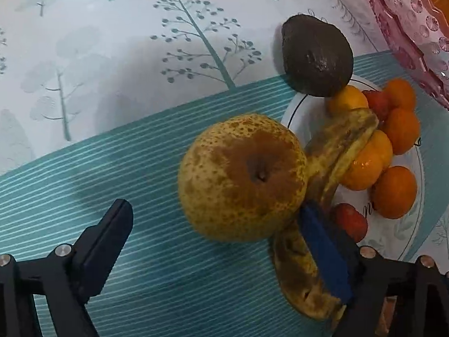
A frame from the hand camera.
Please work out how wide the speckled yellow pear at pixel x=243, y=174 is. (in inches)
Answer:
2.4
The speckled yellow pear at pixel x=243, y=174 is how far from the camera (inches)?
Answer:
3.8
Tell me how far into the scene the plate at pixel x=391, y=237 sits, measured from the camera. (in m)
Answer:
0.163
